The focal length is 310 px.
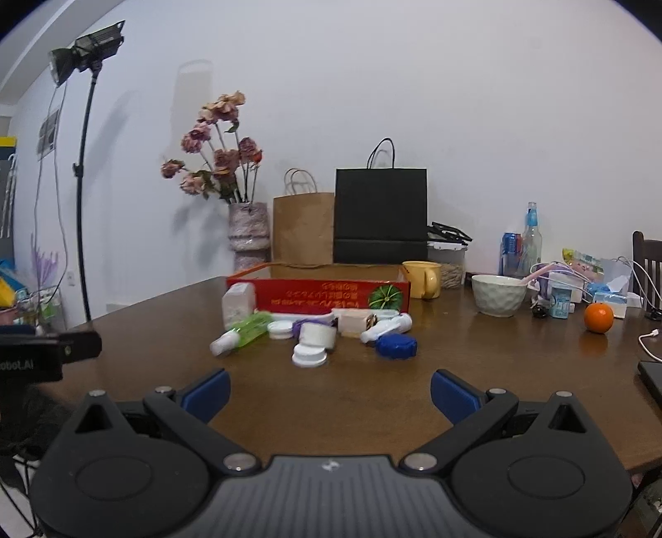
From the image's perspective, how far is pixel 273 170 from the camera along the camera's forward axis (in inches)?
37.38

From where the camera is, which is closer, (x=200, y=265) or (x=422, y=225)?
(x=422, y=225)

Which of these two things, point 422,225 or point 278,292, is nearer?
point 278,292

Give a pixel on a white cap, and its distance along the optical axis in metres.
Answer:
(226, 342), 0.377 metres

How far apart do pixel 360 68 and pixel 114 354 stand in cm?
103.5

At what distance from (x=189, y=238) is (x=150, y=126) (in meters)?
0.575

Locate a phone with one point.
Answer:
(651, 378)

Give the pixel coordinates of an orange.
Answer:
[598,318]

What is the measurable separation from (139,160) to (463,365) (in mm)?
1407

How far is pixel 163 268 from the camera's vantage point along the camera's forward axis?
1.138 meters

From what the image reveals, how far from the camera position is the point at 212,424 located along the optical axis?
0.237 metres

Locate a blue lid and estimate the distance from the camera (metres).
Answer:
(396,346), 0.376 metres

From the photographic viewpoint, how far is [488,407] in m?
0.076

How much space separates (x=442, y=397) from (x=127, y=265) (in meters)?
1.466

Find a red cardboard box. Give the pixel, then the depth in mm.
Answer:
(318,294), 524 mm

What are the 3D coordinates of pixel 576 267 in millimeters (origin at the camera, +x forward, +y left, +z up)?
(711, -736, 94)

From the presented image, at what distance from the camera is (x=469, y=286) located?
820 mm

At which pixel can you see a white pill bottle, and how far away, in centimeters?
(238, 304), 46.1 centimeters

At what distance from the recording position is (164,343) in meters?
0.415

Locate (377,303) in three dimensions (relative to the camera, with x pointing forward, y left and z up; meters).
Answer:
(0.514, -0.075, -0.007)

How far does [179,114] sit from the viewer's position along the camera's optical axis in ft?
3.190

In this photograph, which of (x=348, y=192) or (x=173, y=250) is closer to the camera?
(x=348, y=192)

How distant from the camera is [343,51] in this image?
2.622ft
